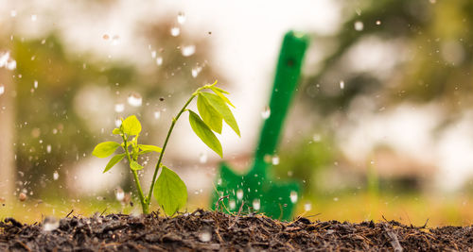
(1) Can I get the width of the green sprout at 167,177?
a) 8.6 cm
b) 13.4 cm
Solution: a) 8.6 cm
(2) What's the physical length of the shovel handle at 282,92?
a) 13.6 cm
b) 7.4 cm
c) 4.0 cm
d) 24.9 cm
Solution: a) 13.6 cm
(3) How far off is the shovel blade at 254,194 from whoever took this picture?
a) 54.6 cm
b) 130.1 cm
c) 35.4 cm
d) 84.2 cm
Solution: a) 54.6 cm
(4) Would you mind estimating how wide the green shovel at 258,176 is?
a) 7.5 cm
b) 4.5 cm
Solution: a) 7.5 cm
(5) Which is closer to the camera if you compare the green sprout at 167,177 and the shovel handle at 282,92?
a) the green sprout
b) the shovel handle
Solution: a) the green sprout
